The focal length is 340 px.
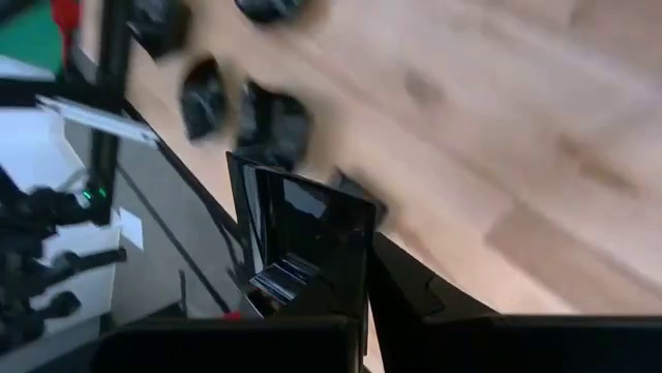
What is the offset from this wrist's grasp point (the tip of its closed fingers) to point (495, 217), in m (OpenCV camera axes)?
(0.103, 0.003, 0.130)

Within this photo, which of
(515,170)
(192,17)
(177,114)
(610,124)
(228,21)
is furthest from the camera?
(177,114)

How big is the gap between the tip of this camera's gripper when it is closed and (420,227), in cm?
17.6

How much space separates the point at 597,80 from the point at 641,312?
0.142 metres

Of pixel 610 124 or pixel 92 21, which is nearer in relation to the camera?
pixel 610 124

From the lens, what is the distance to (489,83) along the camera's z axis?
0.226m

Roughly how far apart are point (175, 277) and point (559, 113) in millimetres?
2631

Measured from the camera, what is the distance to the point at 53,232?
602 mm

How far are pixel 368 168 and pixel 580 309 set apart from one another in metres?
0.181

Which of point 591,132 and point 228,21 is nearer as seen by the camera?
point 591,132

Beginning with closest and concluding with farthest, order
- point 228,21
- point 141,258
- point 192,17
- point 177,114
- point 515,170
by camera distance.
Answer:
1. point 515,170
2. point 228,21
3. point 192,17
4. point 177,114
5. point 141,258

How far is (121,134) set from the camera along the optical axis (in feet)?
1.671

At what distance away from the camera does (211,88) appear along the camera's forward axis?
0.383 m

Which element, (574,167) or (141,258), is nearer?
(574,167)

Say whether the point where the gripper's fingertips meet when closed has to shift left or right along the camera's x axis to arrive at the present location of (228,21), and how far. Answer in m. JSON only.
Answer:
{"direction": "left", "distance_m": 0.131}

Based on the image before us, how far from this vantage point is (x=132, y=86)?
52.1 centimetres

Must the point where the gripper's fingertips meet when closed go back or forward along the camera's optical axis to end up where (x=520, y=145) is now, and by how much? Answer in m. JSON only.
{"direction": "forward", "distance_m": 0.113}

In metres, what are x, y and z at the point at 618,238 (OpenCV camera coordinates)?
(0.170, 0.031, 0.201)

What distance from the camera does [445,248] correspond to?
26.5 centimetres

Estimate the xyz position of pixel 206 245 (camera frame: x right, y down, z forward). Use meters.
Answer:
(-0.182, 0.080, 0.463)

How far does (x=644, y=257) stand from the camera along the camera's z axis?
0.641 ft

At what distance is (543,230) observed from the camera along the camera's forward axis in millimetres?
223

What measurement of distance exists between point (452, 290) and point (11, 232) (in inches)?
28.52

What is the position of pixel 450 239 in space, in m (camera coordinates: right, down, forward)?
(0.089, 0.041, 0.261)

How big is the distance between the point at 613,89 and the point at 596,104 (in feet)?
0.035

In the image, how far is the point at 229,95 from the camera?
386 millimetres

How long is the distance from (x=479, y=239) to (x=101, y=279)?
11.976 feet
